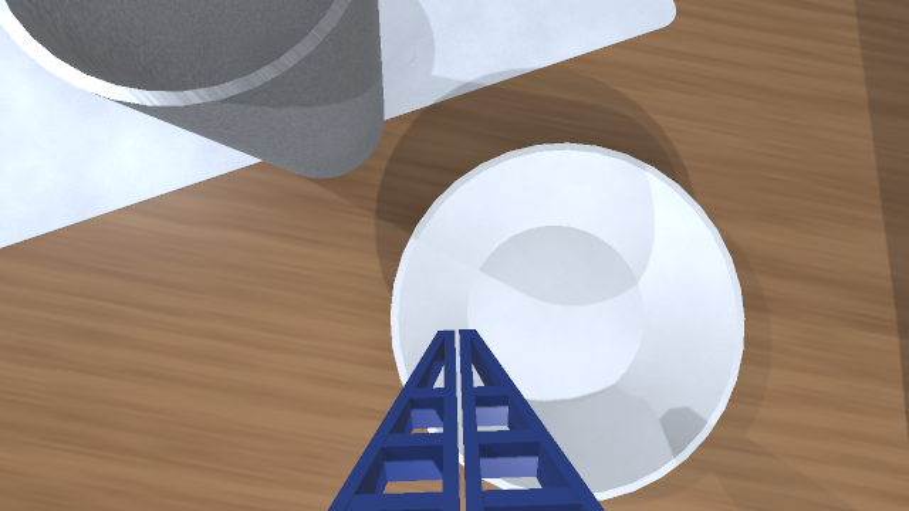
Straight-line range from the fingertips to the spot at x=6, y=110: 23.9 cm.
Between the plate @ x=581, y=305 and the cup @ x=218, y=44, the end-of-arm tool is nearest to the plate.
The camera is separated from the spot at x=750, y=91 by 19.1 cm.
